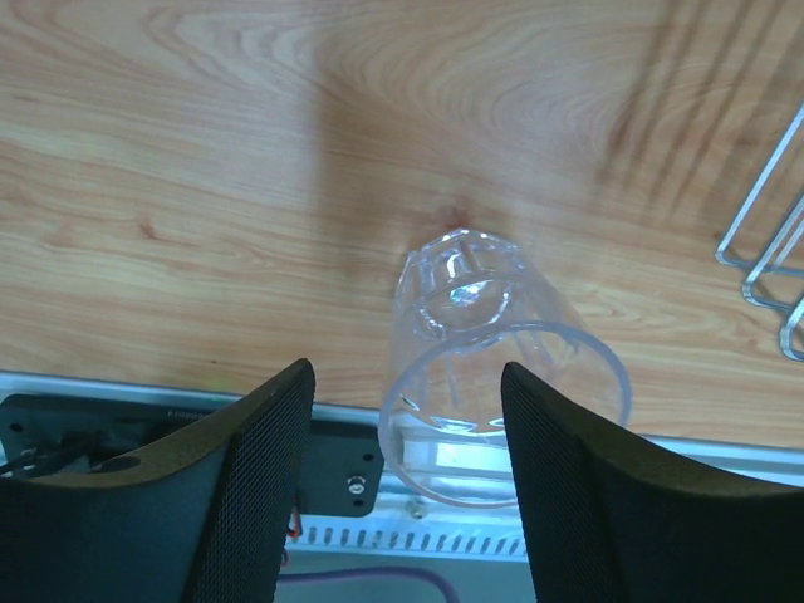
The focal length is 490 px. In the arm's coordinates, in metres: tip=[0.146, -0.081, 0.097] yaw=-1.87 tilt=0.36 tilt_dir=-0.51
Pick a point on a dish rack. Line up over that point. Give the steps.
Dish rack: at (771, 260)
Spot straight below the gripper: (393, 257)
Error right in the image ≈ 0.186 m
Error up in the image ≈ -0.005 m
Image right, in the arm's axes = (cos(yaw), sin(yaw)) = (cos(-1.87), sin(-1.87)) = (-0.295, -0.956)
Image up, in the arm's axes = (-sin(yaw), cos(yaw)) = (0.956, -0.295)
Move = error right * image right + error up * image up = 0.186 * (-0.295, -0.956) + (-0.005) * (0.956, -0.295) = (-0.060, -0.176) m
New position = tip + move = (0.146, -0.081) + (-0.060, -0.176) = (0.086, -0.257) m
Distance to move = sqrt((-0.060)^2 + (-0.176)^2) = 0.186 m
Lined up before the move (within 0.02 m)? 0.186 >= 0.02, so no
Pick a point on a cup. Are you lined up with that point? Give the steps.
Cup: at (475, 308)
Spot straight below the gripper: (393, 257)
Error right in the image ≈ 0.031 m
Error up in the image ≈ -0.006 m
Image right, in the arm's axes = (cos(yaw), sin(yaw)) = (cos(-1.87), sin(-1.87)) = (-0.295, -0.956)
Image up, in the arm's axes = (-sin(yaw), cos(yaw)) = (0.956, -0.295)
Move = error right * image right + error up * image up = 0.031 * (-0.295, -0.956) + (-0.006) * (0.956, -0.295) = (-0.015, -0.028) m
New position = tip + move = (0.146, -0.081) + (-0.015, -0.028) = (0.131, -0.109) m
Distance to move = sqrt((-0.015)^2 + (-0.028)^2) = 0.032 m
Lined up (within 0.02 m)? 0.032 >= 0.02, so no
